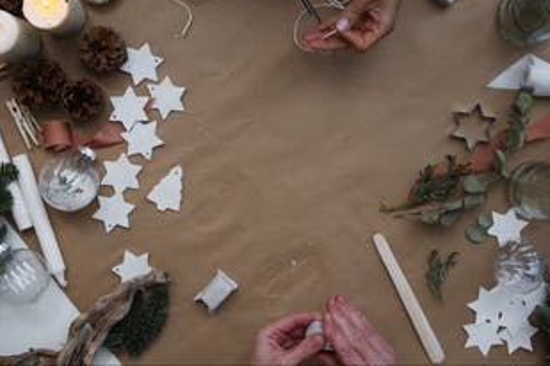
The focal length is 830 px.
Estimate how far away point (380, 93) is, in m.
0.902
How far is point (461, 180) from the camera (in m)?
0.884
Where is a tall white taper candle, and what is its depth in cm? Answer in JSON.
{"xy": [2, 159], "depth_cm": 89.6}
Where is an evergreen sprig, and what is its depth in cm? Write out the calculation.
Position in the image: (141, 322)
Opposite edges: (116, 352), (168, 285)
Apparent size = sqrt((168 - 116)^2 + (352 - 285)^2) = 85 px
Actual size ≈ 8.9 cm
Depth = focal length * actual size / apparent size = 830 * 8.9 / 85 = 86.9 cm
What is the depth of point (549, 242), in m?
0.877
